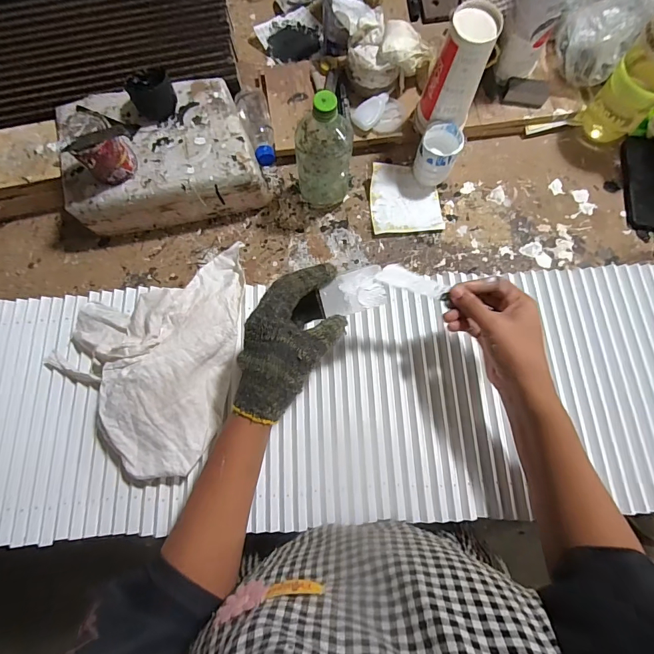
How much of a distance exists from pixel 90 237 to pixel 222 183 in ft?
0.78

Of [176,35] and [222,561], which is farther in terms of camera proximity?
[176,35]

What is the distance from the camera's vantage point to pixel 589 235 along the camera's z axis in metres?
0.62

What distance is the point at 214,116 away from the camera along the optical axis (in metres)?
0.56

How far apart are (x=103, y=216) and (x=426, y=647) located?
609mm

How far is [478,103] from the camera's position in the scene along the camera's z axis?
0.64 meters

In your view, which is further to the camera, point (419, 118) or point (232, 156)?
point (419, 118)

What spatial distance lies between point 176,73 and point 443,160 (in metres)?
0.43

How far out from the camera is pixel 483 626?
229 millimetres

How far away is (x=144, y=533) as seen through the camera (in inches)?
16.51

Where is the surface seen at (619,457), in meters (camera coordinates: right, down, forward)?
(0.332, 0.149, 0.440)

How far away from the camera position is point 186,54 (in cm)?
60.7

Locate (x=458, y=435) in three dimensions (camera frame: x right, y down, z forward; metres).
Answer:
(0.153, 0.126, 0.451)

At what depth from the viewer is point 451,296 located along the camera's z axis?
40.3cm

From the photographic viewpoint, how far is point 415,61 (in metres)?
0.59

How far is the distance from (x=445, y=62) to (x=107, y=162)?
0.46 metres

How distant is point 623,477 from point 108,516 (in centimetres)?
57.1

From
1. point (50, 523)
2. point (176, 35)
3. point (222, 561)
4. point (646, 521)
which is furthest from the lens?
point (646, 521)

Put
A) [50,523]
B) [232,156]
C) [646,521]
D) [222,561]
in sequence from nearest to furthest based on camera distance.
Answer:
[222,561]
[50,523]
[232,156]
[646,521]

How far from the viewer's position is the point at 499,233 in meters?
0.63

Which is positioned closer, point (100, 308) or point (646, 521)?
point (100, 308)

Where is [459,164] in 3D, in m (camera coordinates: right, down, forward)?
(0.225, -0.276, 0.659)

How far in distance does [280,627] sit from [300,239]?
20.33 inches
